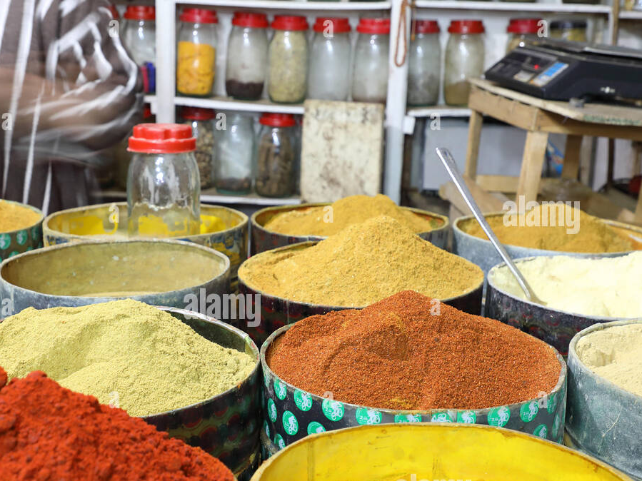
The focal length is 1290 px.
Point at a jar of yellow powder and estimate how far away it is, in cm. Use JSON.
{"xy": [196, 52], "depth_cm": 300.0}
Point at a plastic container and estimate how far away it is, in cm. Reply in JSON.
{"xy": [163, 181], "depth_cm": 187.0}
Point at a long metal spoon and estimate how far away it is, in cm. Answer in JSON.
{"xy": [483, 221], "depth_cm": 175.1}
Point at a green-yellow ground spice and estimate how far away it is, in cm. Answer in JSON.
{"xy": [110, 355], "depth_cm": 134.5}
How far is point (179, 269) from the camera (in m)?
1.690
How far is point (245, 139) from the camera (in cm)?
303.0
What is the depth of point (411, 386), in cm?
132.1
